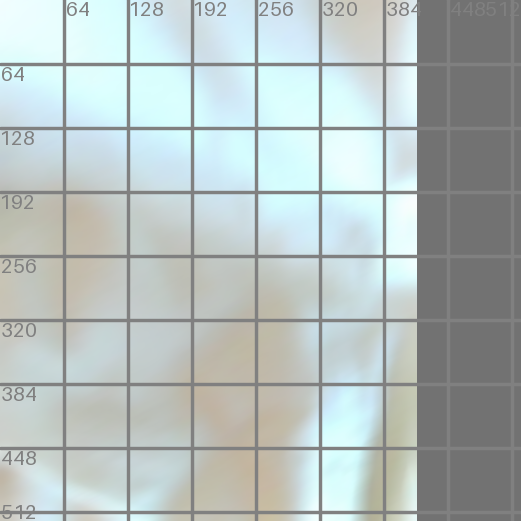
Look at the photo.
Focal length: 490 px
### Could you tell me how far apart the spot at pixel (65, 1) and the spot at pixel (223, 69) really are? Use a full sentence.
The distance of the spot at pixel (65, 1) from the spot at pixel (223, 69) is about 2.3 inches.

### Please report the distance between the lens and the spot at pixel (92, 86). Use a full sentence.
In camera coordinates, the spot at pixel (92, 86) has a depth of 6.2 inches.

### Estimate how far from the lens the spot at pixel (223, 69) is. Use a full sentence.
From where the picture was taken, the spot at pixel (223, 69) is about 6.0 inches away.

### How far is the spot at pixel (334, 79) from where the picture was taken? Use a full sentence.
The estimated depth of the spot at pixel (334, 79) from the camera is 5.9 inches.

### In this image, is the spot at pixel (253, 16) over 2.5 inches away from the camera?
yep

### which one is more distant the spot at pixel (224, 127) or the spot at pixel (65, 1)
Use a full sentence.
Of the spot at pixel (224, 127) and the spot at pixel (65, 1), the more distant from the viewpoint is the spot at pixel (224, 127).

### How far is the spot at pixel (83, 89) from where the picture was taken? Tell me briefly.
The spot at pixel (83, 89) sits 6.2 inches from the camera.

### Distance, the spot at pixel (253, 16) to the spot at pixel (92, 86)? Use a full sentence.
The Euclidean distance from the spot at pixel (253, 16) to the spot at pixel (92, 86) measures 2.3 inches.

